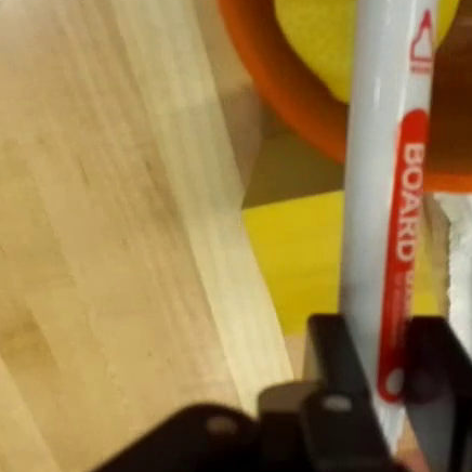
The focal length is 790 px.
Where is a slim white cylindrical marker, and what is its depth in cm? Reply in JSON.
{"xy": [393, 28], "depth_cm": 14.9}
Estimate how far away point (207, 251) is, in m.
0.308
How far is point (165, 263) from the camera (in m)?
0.315
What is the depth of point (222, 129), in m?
0.276
